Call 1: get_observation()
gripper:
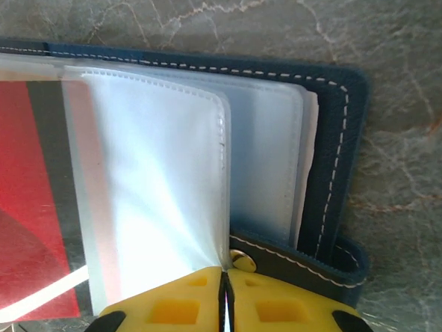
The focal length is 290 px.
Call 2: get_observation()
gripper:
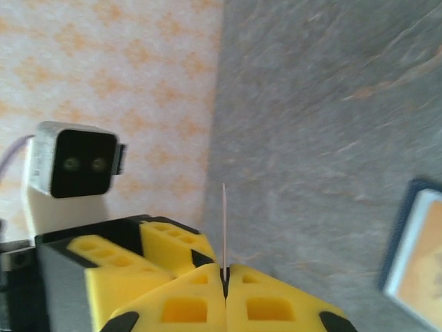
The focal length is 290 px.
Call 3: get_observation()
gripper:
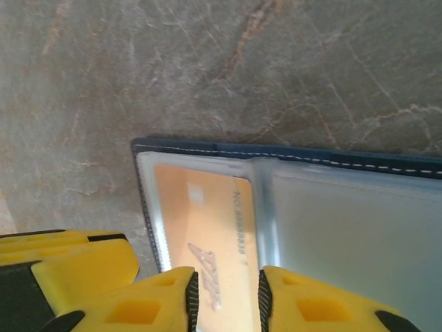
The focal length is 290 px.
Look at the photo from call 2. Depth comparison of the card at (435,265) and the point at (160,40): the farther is the point at (160,40).
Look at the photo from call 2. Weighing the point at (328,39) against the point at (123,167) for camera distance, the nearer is the point at (328,39).
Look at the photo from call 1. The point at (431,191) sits 6.0 cm from the camera.
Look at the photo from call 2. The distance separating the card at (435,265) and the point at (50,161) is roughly 26.5 cm.
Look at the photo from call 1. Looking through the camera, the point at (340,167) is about 6.4 cm away.
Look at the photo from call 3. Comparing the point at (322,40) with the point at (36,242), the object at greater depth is the point at (36,242).
